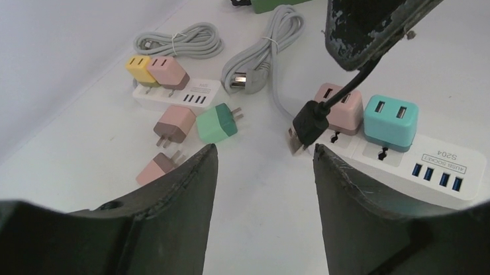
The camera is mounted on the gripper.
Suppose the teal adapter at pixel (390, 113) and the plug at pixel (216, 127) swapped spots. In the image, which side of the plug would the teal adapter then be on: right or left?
left
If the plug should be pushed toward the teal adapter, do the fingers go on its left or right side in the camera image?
left
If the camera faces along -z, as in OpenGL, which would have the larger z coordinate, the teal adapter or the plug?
the teal adapter
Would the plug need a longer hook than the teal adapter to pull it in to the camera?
yes
